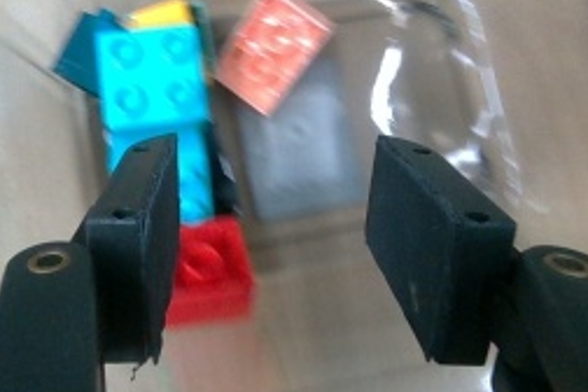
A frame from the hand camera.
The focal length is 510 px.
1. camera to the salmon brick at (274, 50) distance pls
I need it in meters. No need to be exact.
0.22 m
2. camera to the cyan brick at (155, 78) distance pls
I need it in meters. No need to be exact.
0.18 m
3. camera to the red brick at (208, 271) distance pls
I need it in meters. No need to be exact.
0.17 m
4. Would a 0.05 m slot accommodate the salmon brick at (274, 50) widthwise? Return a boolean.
True
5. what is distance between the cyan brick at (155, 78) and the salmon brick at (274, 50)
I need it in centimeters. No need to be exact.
6 cm
